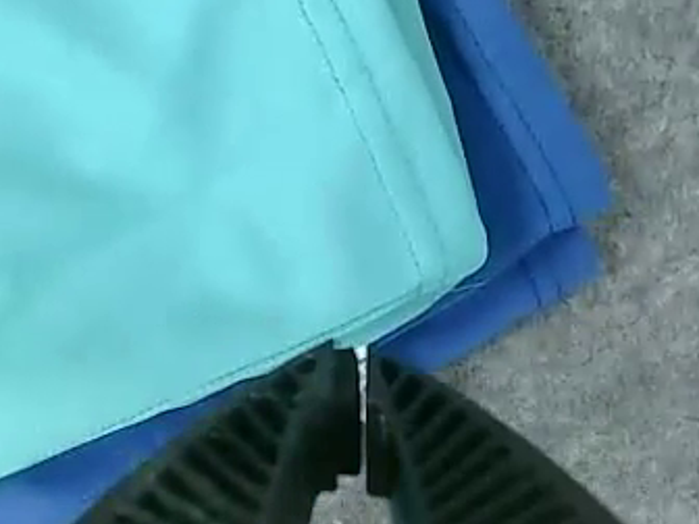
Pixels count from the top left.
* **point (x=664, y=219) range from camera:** 25.2cm
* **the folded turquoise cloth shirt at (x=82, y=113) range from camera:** 20.7cm
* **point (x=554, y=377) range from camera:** 25.8cm
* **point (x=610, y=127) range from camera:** 24.9cm
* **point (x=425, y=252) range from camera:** 20.4cm
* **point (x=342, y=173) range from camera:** 20.4cm
